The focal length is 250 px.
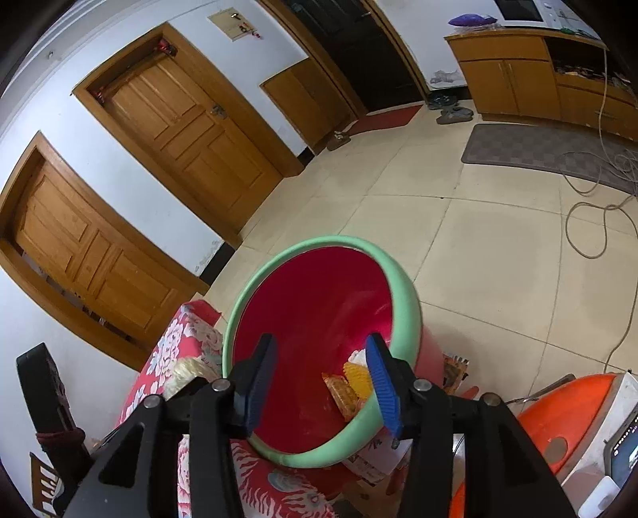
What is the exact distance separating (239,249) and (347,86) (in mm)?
1981

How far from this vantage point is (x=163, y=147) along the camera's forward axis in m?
1.460

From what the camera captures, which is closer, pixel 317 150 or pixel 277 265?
pixel 277 265

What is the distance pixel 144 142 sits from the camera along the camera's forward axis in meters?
1.300

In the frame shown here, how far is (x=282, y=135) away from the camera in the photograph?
1881mm

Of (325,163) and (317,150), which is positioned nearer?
(325,163)

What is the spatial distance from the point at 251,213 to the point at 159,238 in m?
0.895

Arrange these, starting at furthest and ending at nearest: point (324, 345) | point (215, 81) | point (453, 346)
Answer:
point (215, 81), point (453, 346), point (324, 345)

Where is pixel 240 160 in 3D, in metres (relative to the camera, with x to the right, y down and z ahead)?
(-0.715, -1.049, 1.940)

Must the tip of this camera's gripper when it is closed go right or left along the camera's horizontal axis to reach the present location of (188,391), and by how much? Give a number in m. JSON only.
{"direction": "left", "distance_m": 0.097}

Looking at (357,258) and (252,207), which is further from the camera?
(252,207)

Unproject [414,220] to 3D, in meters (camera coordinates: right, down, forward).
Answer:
(0.399, -0.238, 0.958)

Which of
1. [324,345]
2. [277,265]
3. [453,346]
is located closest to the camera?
[277,265]

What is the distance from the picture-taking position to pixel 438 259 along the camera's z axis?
0.785m

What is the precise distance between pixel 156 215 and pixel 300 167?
4.248 ft

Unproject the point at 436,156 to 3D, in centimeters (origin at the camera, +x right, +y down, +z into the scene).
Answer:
(63.6, -66.2, 111.6)

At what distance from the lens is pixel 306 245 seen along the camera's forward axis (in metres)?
0.286

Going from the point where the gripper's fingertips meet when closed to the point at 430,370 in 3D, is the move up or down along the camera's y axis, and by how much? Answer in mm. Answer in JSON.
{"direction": "down", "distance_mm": 71}

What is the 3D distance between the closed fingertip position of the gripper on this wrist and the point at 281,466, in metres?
0.147

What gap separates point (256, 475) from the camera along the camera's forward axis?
14.5cm

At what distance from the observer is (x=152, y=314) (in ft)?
5.783

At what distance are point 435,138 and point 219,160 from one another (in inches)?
66.75

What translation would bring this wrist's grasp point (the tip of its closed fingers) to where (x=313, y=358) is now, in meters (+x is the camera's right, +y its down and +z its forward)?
(-0.012, 0.099, 0.266)

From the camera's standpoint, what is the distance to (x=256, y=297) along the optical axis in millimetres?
320

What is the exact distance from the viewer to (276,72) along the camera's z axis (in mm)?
1616

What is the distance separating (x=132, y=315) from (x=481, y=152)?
2726 mm

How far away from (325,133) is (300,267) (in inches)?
90.05
